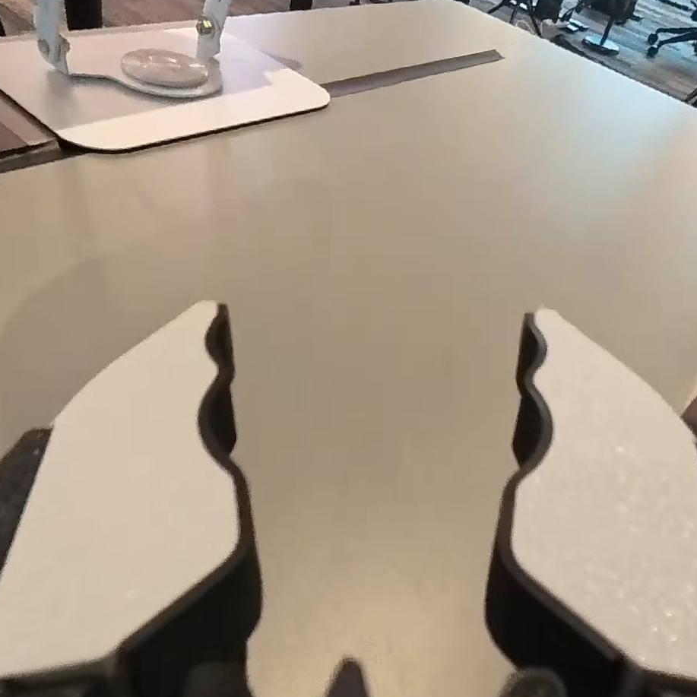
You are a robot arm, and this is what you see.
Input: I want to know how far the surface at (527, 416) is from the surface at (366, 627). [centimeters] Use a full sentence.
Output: The distance separating the surface at (527, 416) and the surface at (366, 627) is roughly 13.5 cm.
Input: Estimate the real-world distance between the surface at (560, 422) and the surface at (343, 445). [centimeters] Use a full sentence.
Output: The distance separating the surface at (560, 422) and the surface at (343, 445) is roughly 17.3 cm.
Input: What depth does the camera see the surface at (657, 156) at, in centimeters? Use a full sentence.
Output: The z-distance from the camera to the surface at (657, 156) is 57.4 cm.
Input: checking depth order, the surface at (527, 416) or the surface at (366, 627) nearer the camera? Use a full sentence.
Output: Comparing the surface at (527, 416) with the surface at (366, 627), the nearer to the camera is the surface at (527, 416).
